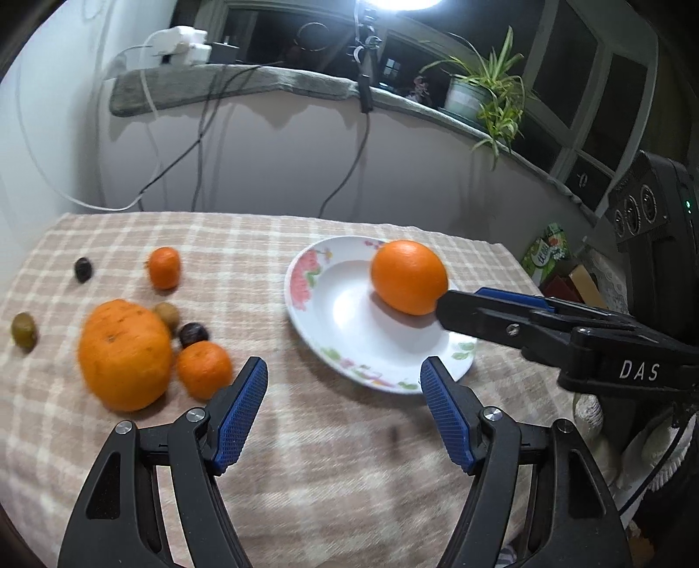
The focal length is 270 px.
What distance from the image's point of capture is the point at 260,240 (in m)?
0.292

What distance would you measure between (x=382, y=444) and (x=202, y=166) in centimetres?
48.9

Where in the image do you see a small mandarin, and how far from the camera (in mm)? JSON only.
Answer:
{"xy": [203, 369], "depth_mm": 143}

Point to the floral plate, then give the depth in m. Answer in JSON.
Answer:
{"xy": [306, 302], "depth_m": 0.213}

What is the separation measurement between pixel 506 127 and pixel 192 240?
50.5 centimetres

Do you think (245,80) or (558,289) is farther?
(558,289)

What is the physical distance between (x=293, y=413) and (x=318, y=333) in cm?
6.0

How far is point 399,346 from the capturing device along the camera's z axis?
23.0 cm

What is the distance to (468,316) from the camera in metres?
0.109

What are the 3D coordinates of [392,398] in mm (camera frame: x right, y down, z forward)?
(37, 82, 191)

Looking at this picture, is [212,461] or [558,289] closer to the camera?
[212,461]

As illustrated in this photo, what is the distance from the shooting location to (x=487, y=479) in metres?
0.045

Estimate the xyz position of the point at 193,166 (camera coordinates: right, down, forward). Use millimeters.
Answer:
(-268, -222, 388)

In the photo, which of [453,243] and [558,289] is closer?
[453,243]

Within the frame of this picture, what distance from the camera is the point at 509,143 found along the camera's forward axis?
13.55 inches

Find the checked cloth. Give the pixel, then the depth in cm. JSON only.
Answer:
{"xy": [332, 459], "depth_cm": 14.9}

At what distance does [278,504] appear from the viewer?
0.119 m

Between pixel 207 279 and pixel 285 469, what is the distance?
0.588ft

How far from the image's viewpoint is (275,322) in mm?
220

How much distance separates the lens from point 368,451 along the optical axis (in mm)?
157
